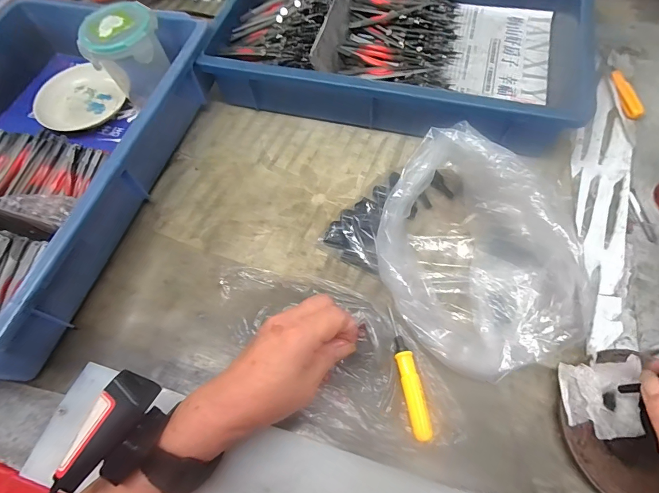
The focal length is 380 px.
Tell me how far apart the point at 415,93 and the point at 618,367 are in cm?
32.4

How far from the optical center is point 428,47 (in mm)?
445

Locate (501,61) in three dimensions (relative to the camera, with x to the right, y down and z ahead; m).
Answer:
(0.227, -0.245, 0.498)

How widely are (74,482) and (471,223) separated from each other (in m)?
0.383

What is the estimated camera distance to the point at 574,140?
0.433 m

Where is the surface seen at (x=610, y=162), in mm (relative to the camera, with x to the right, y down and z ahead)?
(308, -92, 414)

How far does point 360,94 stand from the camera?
1.328 feet

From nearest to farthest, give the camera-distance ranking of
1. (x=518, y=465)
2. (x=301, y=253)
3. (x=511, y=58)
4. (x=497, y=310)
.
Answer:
(x=518, y=465) → (x=497, y=310) → (x=301, y=253) → (x=511, y=58)

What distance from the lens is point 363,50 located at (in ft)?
1.462

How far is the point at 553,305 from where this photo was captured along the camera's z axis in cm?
31.6

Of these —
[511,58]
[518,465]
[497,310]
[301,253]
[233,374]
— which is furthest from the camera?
[511,58]

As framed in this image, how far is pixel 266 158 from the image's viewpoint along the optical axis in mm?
453

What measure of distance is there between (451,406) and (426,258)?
0.461 feet

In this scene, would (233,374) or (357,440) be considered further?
(357,440)

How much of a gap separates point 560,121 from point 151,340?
1.569ft

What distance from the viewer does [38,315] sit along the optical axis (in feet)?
1.027

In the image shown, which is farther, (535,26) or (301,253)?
(535,26)

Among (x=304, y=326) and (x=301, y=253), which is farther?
(x=301, y=253)

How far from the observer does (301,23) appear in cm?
43.5

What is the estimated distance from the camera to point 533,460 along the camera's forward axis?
29.4 cm

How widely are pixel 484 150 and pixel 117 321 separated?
370mm

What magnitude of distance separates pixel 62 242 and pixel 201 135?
0.707ft

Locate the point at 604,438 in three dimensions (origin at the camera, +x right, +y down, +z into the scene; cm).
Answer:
(21.4, 14.9, 29.3)
